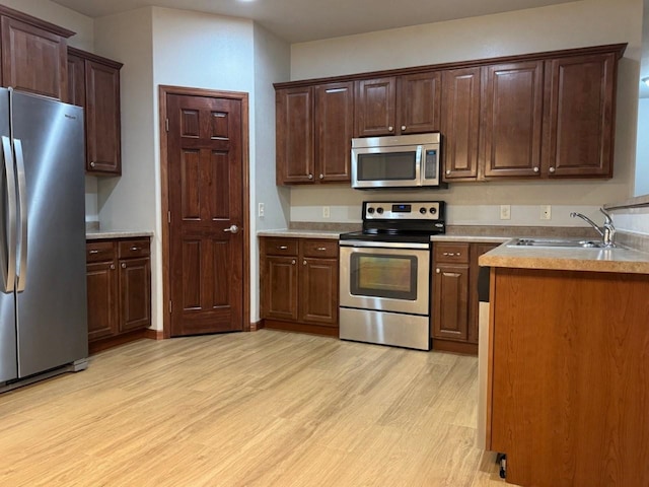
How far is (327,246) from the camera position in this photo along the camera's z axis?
402 centimetres

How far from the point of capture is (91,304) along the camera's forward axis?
11.3 feet

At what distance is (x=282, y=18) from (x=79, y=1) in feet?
5.27

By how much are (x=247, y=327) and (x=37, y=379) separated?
1.70 m

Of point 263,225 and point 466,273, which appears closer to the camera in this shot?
point 466,273

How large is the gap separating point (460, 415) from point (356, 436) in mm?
621

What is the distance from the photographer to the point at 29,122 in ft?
9.03

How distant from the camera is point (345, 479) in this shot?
1.88 metres

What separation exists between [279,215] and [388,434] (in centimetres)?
271

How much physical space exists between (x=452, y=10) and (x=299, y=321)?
2904mm

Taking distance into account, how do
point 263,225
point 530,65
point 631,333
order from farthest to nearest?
1. point 263,225
2. point 530,65
3. point 631,333

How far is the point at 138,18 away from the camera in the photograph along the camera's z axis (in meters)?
3.86

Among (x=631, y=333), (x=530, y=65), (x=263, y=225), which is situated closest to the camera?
(x=631, y=333)

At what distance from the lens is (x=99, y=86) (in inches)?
149

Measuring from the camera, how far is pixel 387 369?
3232mm

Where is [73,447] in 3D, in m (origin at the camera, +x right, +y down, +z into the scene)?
(-1.14, 0.93, 2.13)

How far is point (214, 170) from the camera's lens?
4.03 metres

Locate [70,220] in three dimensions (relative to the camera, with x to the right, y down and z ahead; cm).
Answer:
(-164, -15, 302)

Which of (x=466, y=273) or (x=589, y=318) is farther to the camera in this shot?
(x=466, y=273)

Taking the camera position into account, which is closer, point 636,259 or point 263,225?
point 636,259

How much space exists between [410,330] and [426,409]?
1.16 meters

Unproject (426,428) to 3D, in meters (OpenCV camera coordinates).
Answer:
(0.51, 0.93, 2.34)

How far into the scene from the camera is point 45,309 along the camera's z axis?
9.47ft
